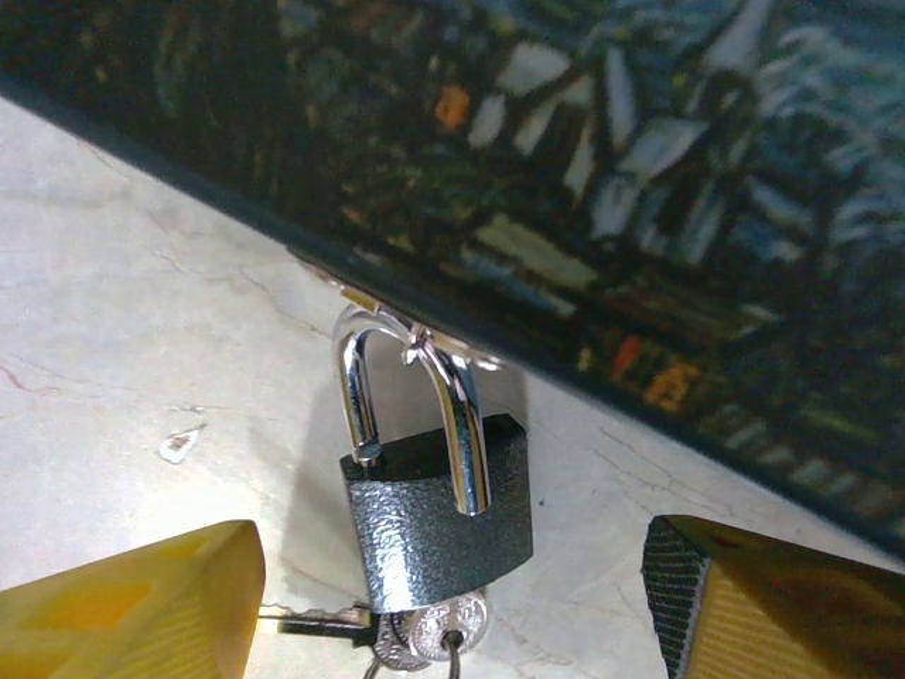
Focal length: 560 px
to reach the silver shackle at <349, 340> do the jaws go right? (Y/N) N
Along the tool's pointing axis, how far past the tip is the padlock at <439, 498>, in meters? 0.008 meters
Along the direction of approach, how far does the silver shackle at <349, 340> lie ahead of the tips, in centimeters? 1.8 centimeters
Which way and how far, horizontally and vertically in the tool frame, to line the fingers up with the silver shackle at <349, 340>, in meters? 0.018 meters to the left, 0.030 meters up
